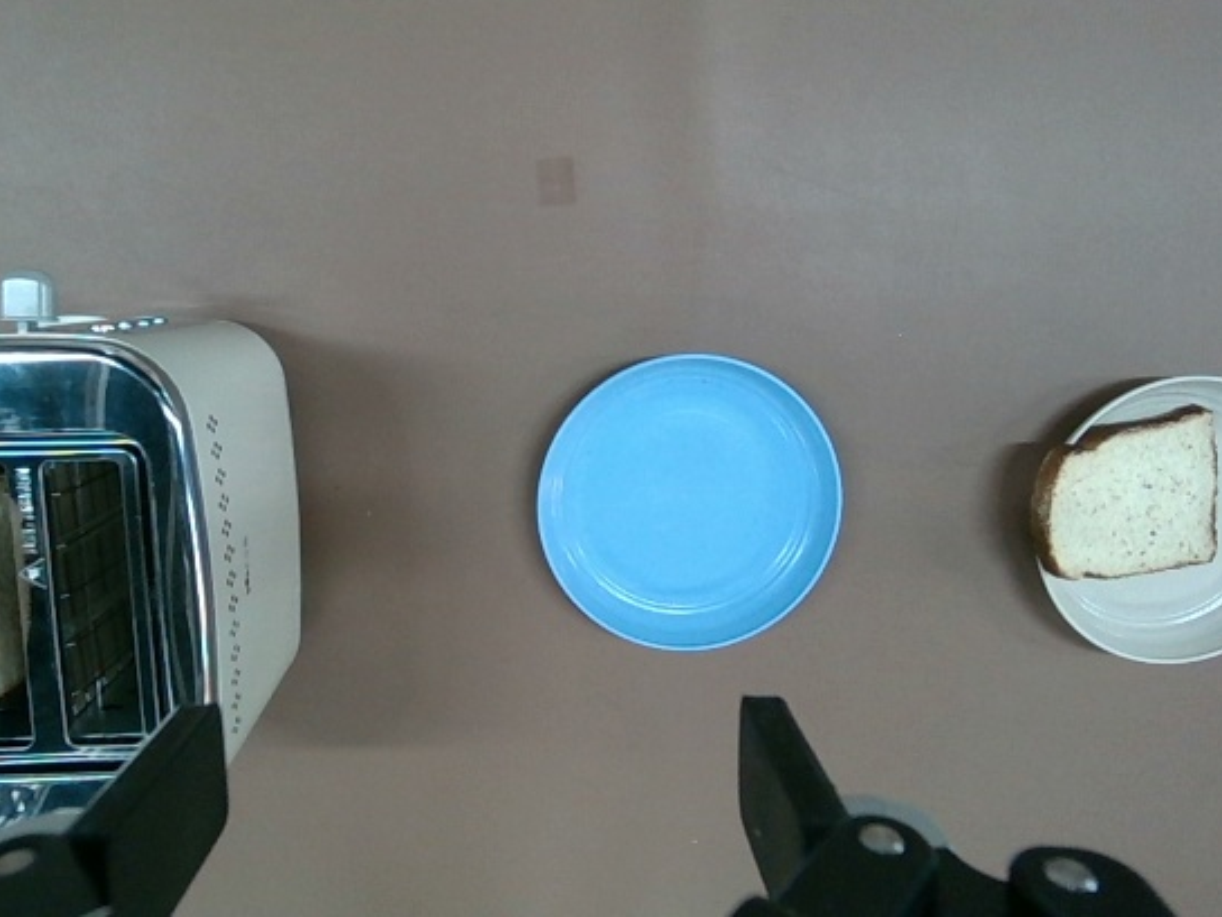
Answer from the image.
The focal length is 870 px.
[request] How wide must the gripper open to fit around the blue plate at (687, 496)?
[reply] Close to 19.8 cm.
[request] Quick one: the blue plate at (687, 496) or the toaster at (135, 436), which is farther out from the camera?
[reply] The blue plate is the more distant one.
